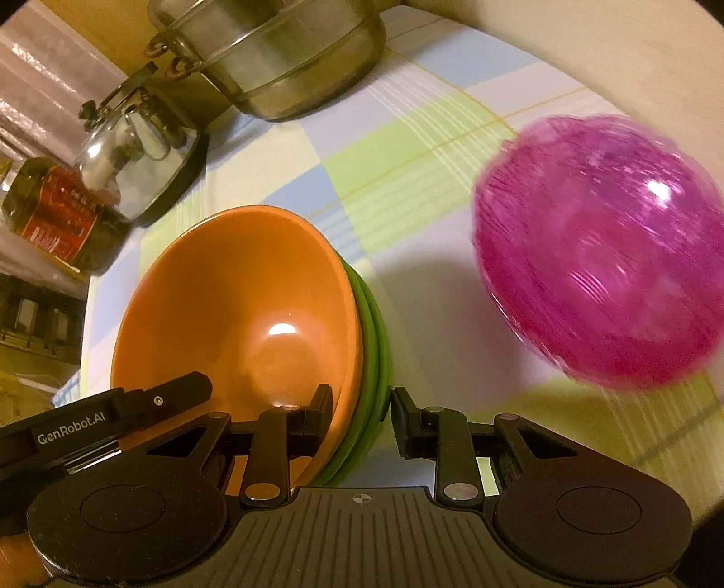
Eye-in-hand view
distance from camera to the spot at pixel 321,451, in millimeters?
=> 93 mm
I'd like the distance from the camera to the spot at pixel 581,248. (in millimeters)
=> 195 mm
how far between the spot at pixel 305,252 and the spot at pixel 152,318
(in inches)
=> 3.8 in
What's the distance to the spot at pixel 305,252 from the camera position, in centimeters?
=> 13.9 cm
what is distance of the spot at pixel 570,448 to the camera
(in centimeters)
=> 6.6 cm
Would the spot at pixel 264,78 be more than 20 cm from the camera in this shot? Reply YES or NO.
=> YES
